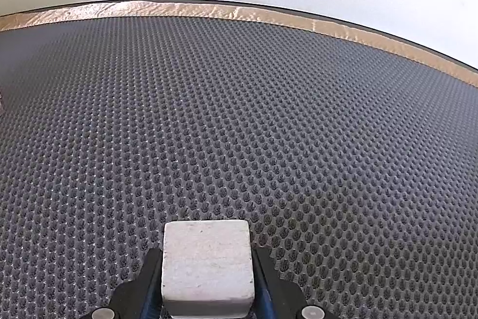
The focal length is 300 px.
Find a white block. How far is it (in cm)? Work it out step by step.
Position in the image: (206, 267)
Endpoints: (162, 271), (252, 268)
Size in the image = √((252 - 162)² + (271 - 268)²) = 90 px
Actual size ≈ 3.2 cm
Depth = focal length · actual size / size in the image = 300 · 3.2 / 90 = 10.7 cm
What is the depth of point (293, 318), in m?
0.08
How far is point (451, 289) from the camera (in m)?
0.12
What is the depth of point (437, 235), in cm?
14.4
